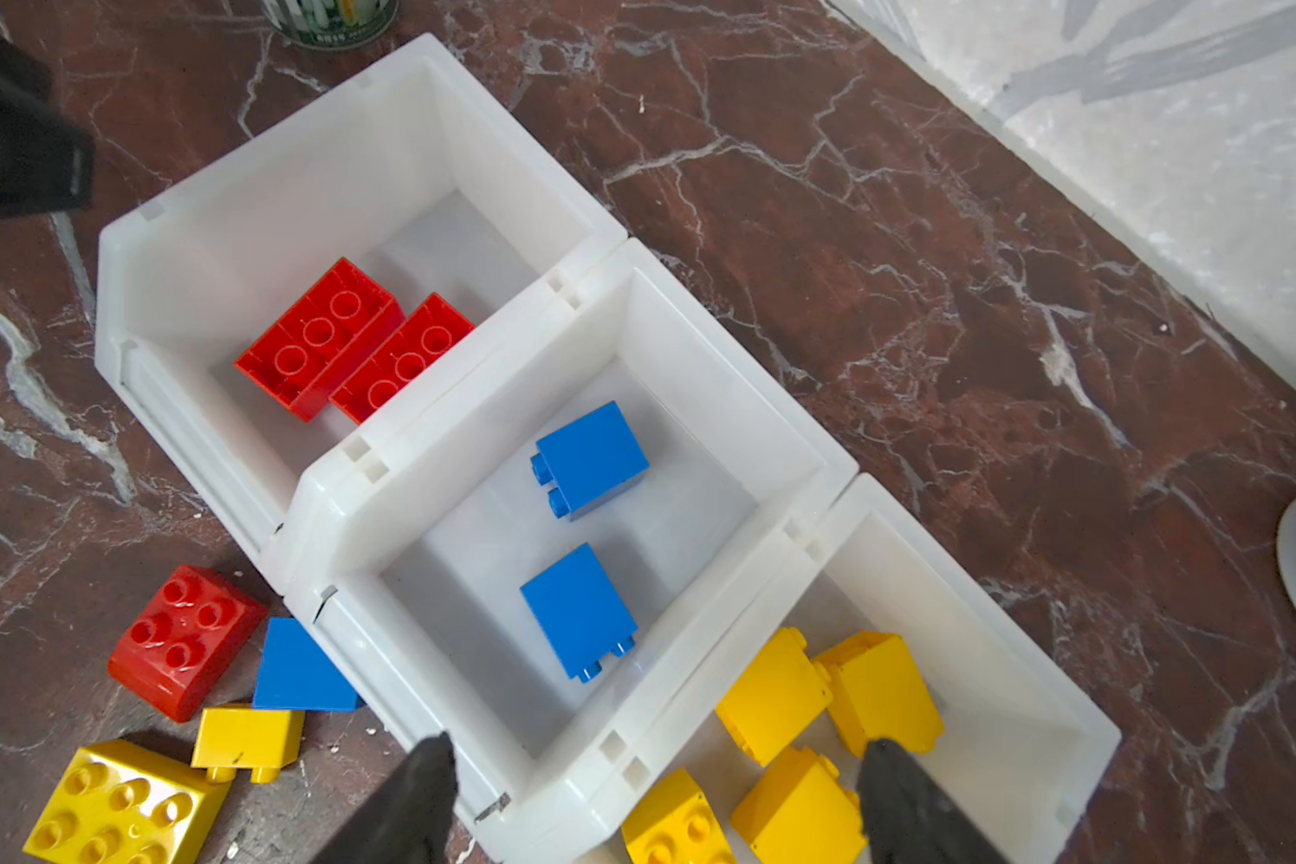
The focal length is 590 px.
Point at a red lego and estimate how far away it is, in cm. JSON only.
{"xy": [437, 326], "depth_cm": 26.7}
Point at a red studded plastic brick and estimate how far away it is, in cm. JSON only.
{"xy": [339, 322], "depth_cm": 26.7}
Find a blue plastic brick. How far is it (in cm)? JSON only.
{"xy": [587, 622], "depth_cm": 23.1}
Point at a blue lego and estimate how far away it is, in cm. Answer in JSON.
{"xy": [299, 679], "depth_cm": 22.9}
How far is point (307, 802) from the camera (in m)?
0.23
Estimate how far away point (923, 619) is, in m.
0.23
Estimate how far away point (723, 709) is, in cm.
23.2
